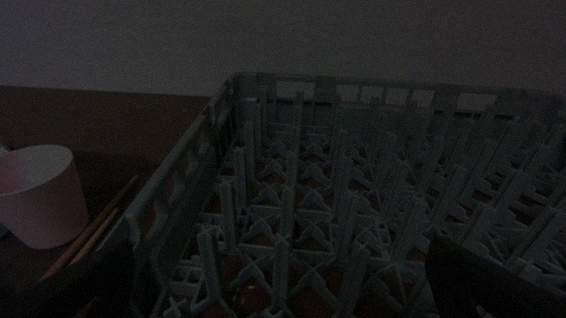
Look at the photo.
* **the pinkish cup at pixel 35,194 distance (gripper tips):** 25.3 centimeters
